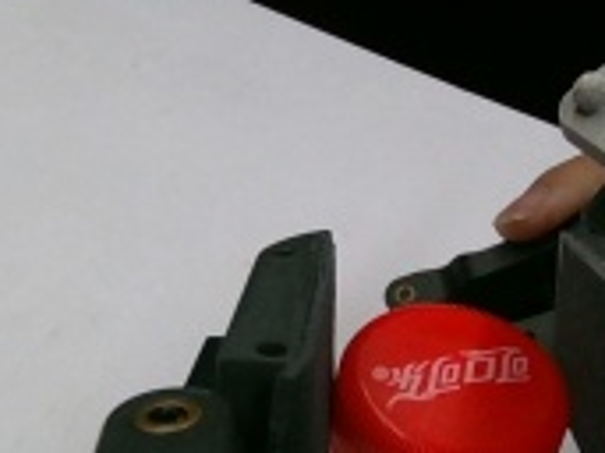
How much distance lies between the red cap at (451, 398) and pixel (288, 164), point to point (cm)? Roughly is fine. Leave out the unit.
37
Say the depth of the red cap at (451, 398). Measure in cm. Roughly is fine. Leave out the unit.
9
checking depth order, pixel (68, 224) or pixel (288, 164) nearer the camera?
pixel (68, 224)
